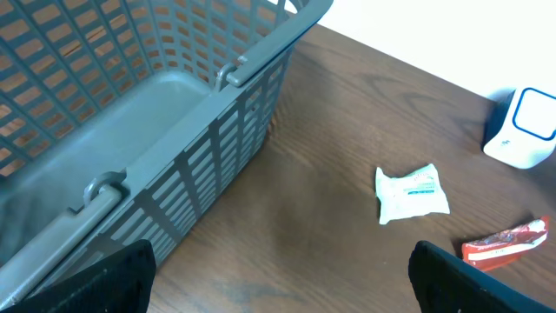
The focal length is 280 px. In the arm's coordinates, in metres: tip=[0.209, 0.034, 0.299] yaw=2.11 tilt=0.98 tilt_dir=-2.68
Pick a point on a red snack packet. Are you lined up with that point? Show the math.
Red snack packet: at (493, 251)
Going straight down, the gripper lands at: (248, 300)
Error right in the image ≈ 0.344 m
Error up in the image ≈ 0.065 m
Image right, in the arm's axes = (cos(yaw), sin(yaw)) = (cos(2.11), sin(2.11)) = (-0.513, 0.858)
Image up, in the arm's axes = (-sin(yaw), cos(yaw)) = (-0.858, -0.513)
Move = error right × image right + error up × image up = 0.344 × (-0.513, 0.858) + 0.065 × (-0.858, -0.513) = (-0.232, 0.262) m
New position = tip + move = (0.209, 0.034) + (-0.232, 0.262) = (-0.023, 0.296) m
Length of the move = √((-0.232)² + 0.262²) = 0.350 m
Lined up (within 0.02 m)? 0.350 ≥ 0.02, so no
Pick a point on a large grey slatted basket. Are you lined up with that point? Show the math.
Large grey slatted basket: at (126, 44)
Going straight down, the gripper lands at: (248, 300)
Error right in the image ≈ -0.208 m
Error up in the image ≈ 0.331 m
Image right, in the arm's axes = (cos(yaw), sin(yaw)) = (cos(2.11), sin(2.11)) = (-0.513, 0.858)
Image up, in the arm's axes = (-sin(yaw), cos(yaw)) = (-0.858, -0.513)
Move = error right × image right + error up × image up = -0.208 × (-0.513, 0.858) + 0.331 × (-0.858, -0.513) = (-0.177, -0.348) m
New position = tip + move = (0.209, 0.034) + (-0.177, -0.348) = (0.032, -0.314) m
Length of the move = √((-0.177)² + (-0.348)²) = 0.390 m
Lined up (within 0.02 m)? 0.390 ≥ 0.02, so no
